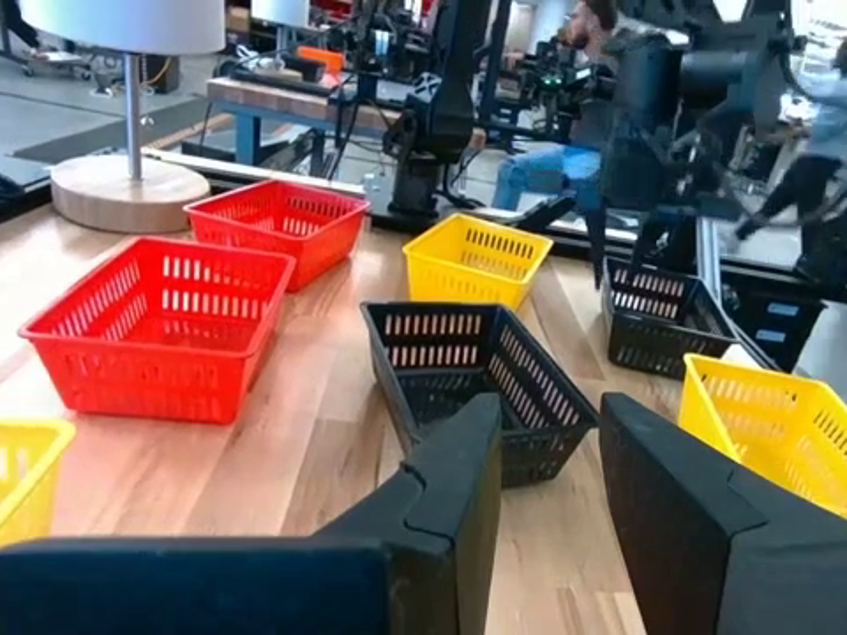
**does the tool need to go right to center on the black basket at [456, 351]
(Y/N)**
N.

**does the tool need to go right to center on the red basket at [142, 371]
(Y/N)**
N.

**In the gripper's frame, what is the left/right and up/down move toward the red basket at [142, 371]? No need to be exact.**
The alignment correction needed for the red basket at [142, 371] in the gripper's frame is 21 cm left and 8 cm down.

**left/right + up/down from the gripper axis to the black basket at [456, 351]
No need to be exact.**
To line the gripper up with the black basket at [456, 351] in its own frame, it should move 5 cm left and 12 cm down.

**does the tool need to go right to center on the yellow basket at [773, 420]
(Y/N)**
Y.

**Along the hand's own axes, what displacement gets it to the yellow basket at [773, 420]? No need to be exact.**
Move the gripper 19 cm right, 16 cm down and 29 cm forward.

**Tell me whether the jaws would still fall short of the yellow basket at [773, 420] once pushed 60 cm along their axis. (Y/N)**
N.

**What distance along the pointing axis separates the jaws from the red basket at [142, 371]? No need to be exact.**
Something like 19 cm.

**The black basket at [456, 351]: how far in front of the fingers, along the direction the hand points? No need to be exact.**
Around 32 cm to go.

